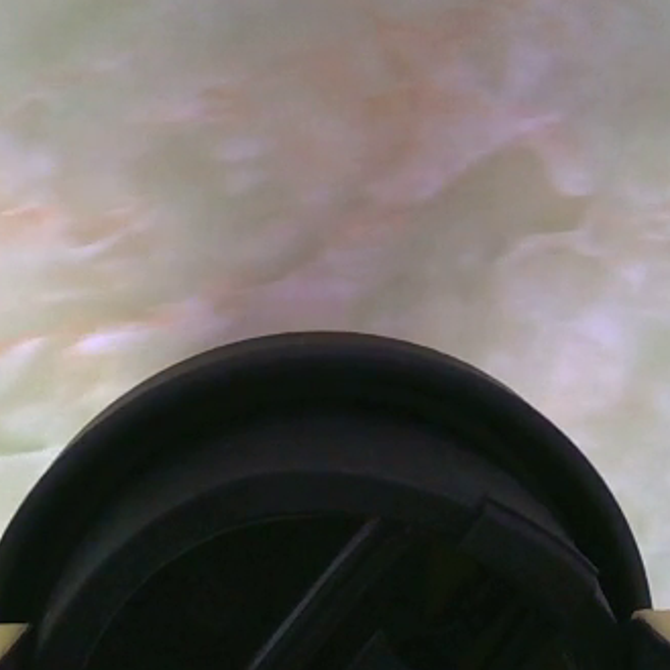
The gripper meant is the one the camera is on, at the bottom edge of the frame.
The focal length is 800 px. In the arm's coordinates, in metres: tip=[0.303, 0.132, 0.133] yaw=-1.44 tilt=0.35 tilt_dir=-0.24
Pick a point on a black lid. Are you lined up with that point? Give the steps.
Black lid: at (322, 579)
Where the gripper would land: (332, 658)
Gap right in the image ~ -0.002 m
Gap up in the image ~ 0.010 m
Image right, in the arm's axes = (cos(yaw), sin(yaw)) = (cos(-1.44), sin(-1.44)) = (0.130, -0.991)
Image up, in the arm's axes = (-sin(yaw), cos(yaw)) = (0.991, 0.130)
Move = gap right * image right + gap up * image up = -0.002 * (0.130, -0.991) + 0.010 * (0.991, 0.130) = (0.010, 0.003) m
New position = tip + move = (0.303, 0.132) + (0.010, 0.003) = (0.313, 0.135) m
Distance to move = sqrt(0.010**2 + 0.003**2) = 0.010 m
Lined up (within 0.02 m)? 0.010 < 0.02, so yes
